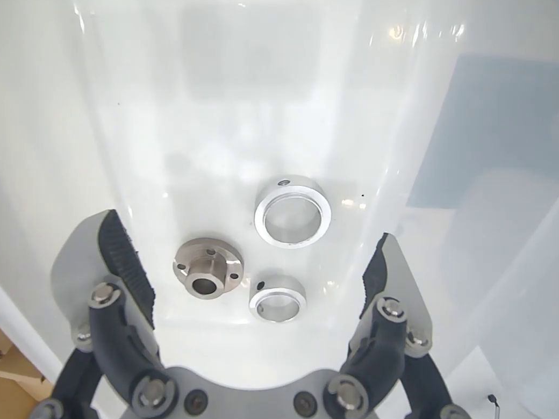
Operator: The flanged metal hub width? Round it. Don't use digits.
Robot: Two inches.
Operator: For the shallow plastic tray and the flanged metal hub, which is farther from the camera?
Robot: The flanged metal hub.
